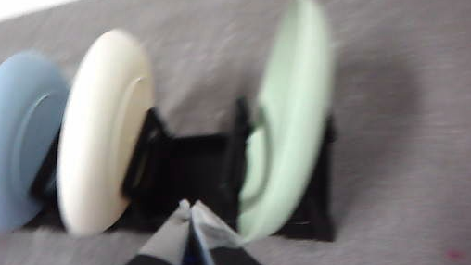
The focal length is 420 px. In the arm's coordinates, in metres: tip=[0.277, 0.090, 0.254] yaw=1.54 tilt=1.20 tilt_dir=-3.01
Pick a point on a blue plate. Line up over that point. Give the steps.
Blue plate: pixel (7, 136)
Spot straight below the gripper: below the picture
Offset right in the picture ~ -0.226 m
Offset up in the picture ~ 0.216 m
Picture right, in the arm's axes = (cos(yaw), sin(yaw)) = (cos(1.54), sin(1.54)) = (0.031, 1.000)
Picture up, in the arm's axes = (-sin(yaw), cos(yaw)) = (-1.000, 0.031)
Move = offset right * picture right + offset up * picture up = -0.226 * (0.031, 1.000) + 0.216 * (-1.000, 0.031) = (-0.223, -0.219) m
Goal = tip + move = (0.277, 0.090) + (-0.223, -0.219) = (0.054, -0.129) m
Length of the move = sqrt((-0.223)**2 + (-0.219)**2) = 0.313 m
Lined up to begin with (within 0.02 m)? 0.313 >= 0.02, so no
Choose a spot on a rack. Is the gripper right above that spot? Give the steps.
Rack: pixel (197, 163)
Spot straight below the gripper: below the picture
Offset right in the picture ~ -0.083 m
Offset up in the picture ~ 0.246 m
Picture right, in the arm's axes = (cos(yaw), sin(yaw)) = (cos(1.54), sin(1.54)) = (0.031, 1.000)
Picture up, in the arm's axes = (-sin(yaw), cos(yaw)) = (-1.000, 0.031)
Move = offset right * picture right + offset up * picture up = -0.083 * (0.031, 1.000) + 0.246 * (-1.000, 0.031) = (-0.249, -0.075) m
Goal = tip + move = (0.277, 0.090) + (-0.249, -0.075) = (0.028, 0.015) m
Length of the move = sqrt((-0.249)**2 + (-0.075)**2) = 0.260 m
Lined up (within 0.02 m)? 0.260 >= 0.02, so no
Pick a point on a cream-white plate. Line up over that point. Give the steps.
Cream-white plate: pixel (102, 128)
Spot straight below the gripper: below the picture
Offset right in the picture ~ -0.107 m
Offset up in the picture ~ 0.168 m
Picture right, in the arm's axes = (cos(yaw), sin(yaw)) = (cos(1.54), sin(1.54)) = (0.031, 1.000)
Picture up, in the arm's axes = (-sin(yaw), cos(yaw)) = (-1.000, 0.031)
Move = offset right * picture right + offset up * picture up = -0.107 * (0.031, 1.000) + 0.168 * (-1.000, 0.031) = (-0.171, -0.102) m
Goal = tip + move = (0.277, 0.090) + (-0.171, -0.102) = (0.106, -0.012) m
Length of the move = sqrt((-0.171)**2 + (-0.102)**2) = 0.199 m
Lined up to begin with (within 0.02 m)? 0.199 >= 0.02, so no
